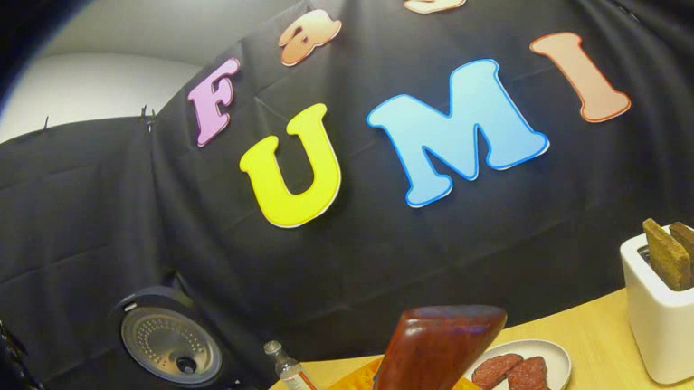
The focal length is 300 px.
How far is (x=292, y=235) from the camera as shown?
0.774m

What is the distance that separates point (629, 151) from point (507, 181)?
34.2 centimetres

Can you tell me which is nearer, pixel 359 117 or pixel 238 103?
pixel 359 117

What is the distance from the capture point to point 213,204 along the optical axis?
88.3 cm

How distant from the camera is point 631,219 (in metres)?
0.421

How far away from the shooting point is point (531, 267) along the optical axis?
0.523 m

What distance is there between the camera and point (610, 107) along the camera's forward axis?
448mm

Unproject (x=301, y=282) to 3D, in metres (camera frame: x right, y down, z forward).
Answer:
(-0.134, 0.270, 0.766)

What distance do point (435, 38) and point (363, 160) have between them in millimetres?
429

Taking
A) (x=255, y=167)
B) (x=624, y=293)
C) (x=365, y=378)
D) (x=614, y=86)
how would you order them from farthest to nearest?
(x=255, y=167), (x=614, y=86), (x=624, y=293), (x=365, y=378)

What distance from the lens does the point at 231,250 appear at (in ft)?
2.784

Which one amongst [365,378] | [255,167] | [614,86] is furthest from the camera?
[255,167]

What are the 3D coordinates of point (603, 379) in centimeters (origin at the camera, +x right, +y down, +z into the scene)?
(34.8, 28.4, 19.6)

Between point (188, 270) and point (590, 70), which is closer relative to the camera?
point (590, 70)

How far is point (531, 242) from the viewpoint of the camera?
528 millimetres

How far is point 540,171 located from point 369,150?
1.318ft

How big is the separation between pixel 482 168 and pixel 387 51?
44.2cm

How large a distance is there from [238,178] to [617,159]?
102.7cm

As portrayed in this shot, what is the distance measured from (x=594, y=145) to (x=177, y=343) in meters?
0.950

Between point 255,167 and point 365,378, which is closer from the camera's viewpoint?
point 365,378

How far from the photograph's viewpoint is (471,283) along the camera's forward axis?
58.1 centimetres

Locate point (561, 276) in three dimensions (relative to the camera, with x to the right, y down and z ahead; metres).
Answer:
(0.475, 0.195, 0.490)

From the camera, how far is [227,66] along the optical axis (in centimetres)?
92.3
